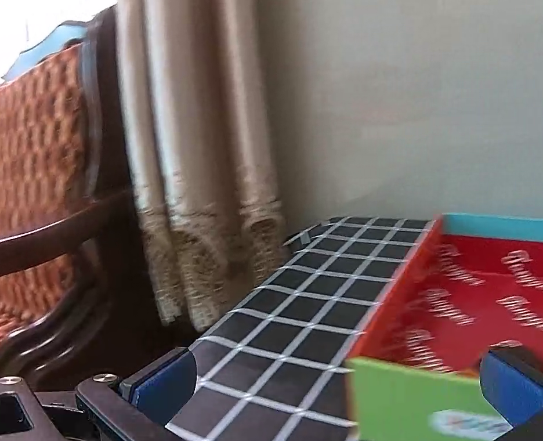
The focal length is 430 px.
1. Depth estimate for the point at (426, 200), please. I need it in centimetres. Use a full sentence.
The z-distance from the camera to the point at (426, 200) is 59 centimetres.
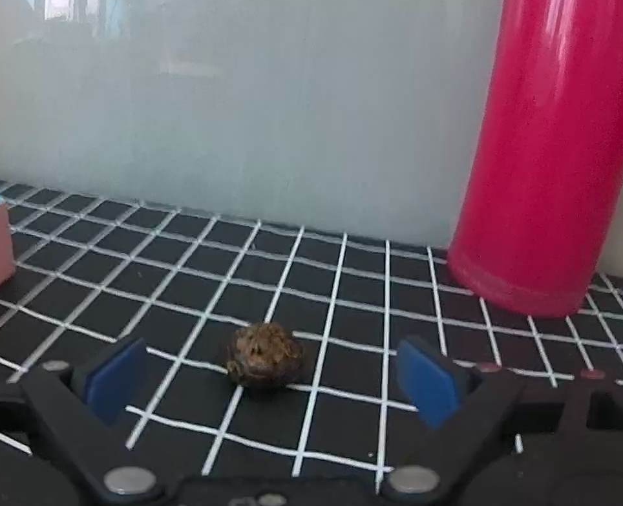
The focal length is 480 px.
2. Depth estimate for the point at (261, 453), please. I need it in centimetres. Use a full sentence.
The z-distance from the camera to the point at (261, 453) is 22 centimetres.
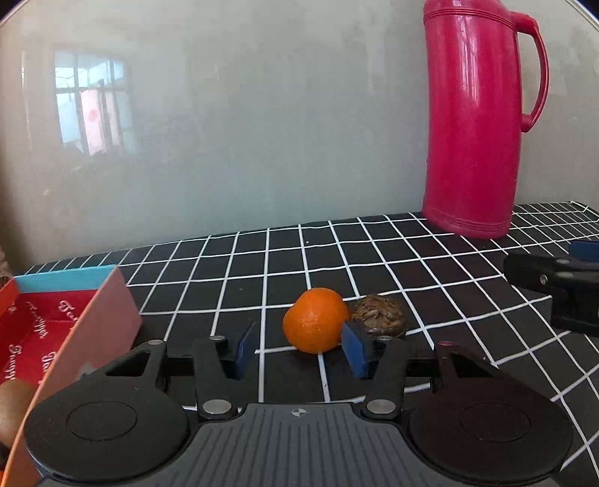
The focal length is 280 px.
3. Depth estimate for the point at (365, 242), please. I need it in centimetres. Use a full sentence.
The z-distance from the camera to the point at (365, 242) is 31 centimetres.
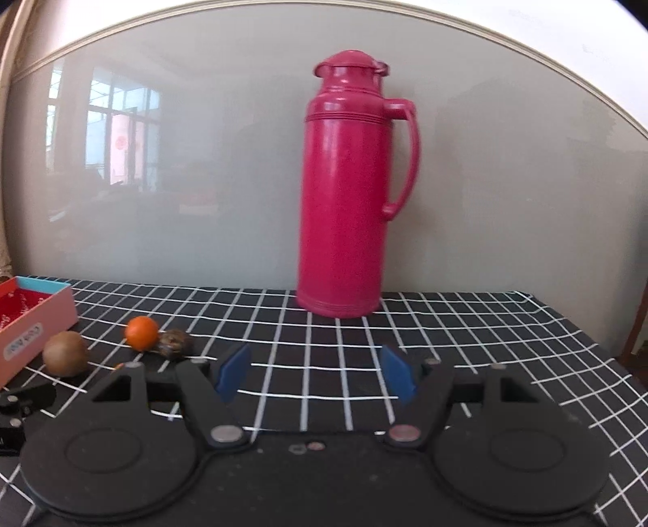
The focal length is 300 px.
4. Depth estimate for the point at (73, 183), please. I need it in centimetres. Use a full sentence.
The z-distance from the camera to the point at (73, 183) is 47 centimetres.
